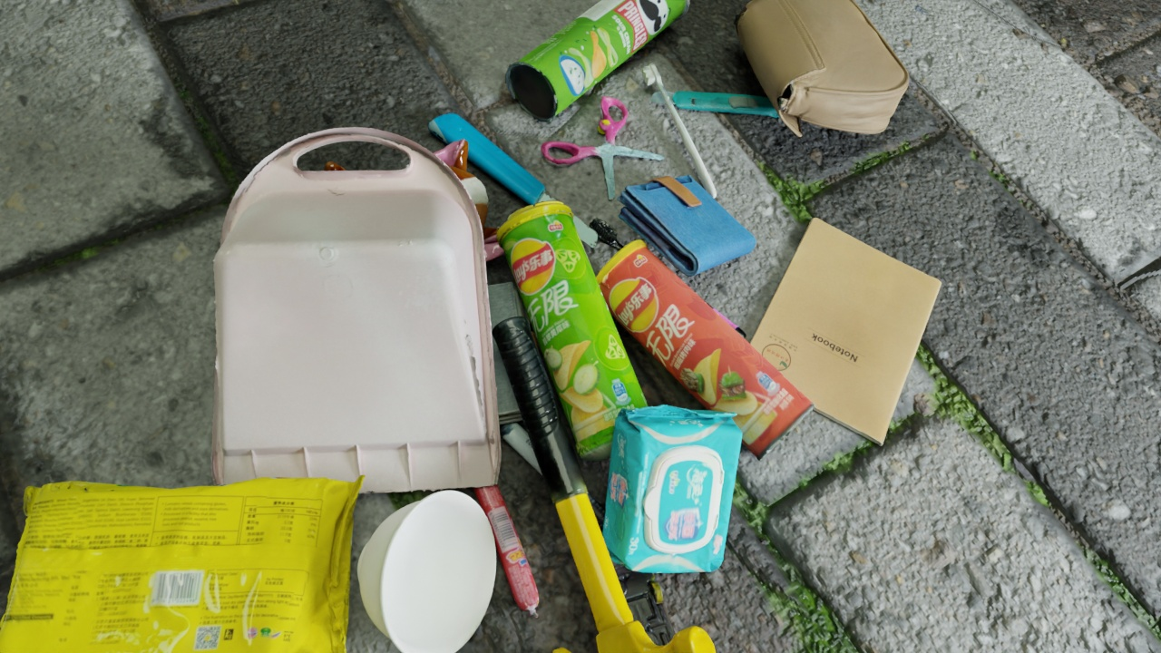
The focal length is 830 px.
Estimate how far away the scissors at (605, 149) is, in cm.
87.5
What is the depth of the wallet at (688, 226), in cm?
79.5
